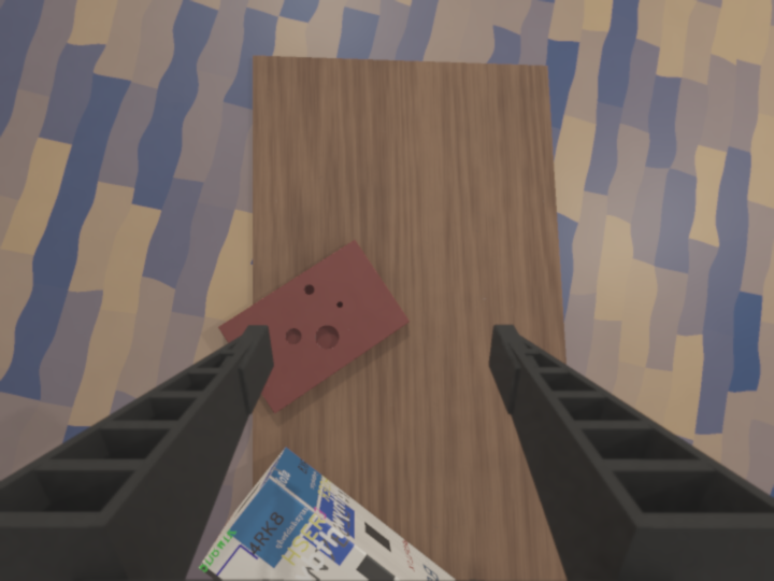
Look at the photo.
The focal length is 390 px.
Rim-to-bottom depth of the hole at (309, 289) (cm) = 0.5 centimetres
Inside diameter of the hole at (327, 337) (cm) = 1.5 centimetres
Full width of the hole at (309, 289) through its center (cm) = 0.7 centimetres
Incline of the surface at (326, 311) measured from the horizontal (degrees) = 0 deg
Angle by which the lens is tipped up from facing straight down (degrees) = 7 deg
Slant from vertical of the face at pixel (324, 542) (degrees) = 90 deg
